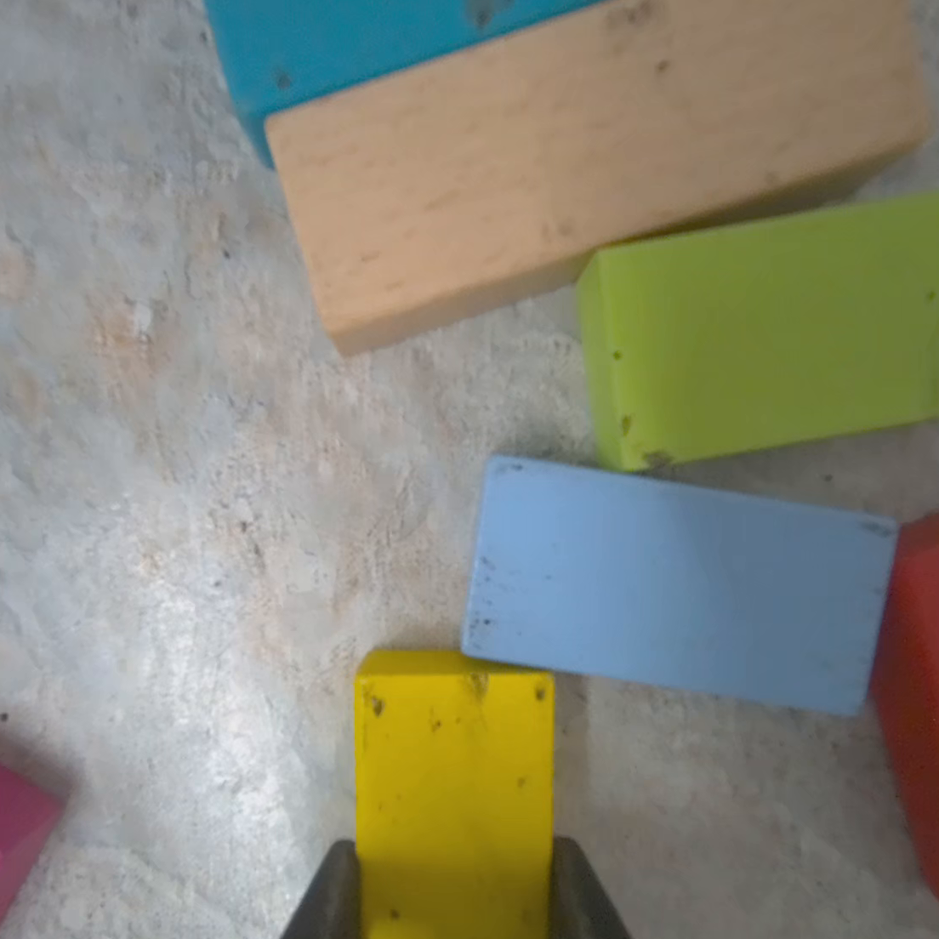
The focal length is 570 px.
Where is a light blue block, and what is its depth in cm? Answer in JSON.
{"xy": [674, 582], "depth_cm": 8.4}
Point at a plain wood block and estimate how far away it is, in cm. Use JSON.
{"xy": [587, 173], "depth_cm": 8.1}
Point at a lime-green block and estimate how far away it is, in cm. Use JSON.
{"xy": [806, 326], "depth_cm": 8.2}
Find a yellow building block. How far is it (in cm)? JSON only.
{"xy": [454, 776], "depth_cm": 8.3}
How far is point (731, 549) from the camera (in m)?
0.084
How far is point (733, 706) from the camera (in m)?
0.100
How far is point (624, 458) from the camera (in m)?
0.083
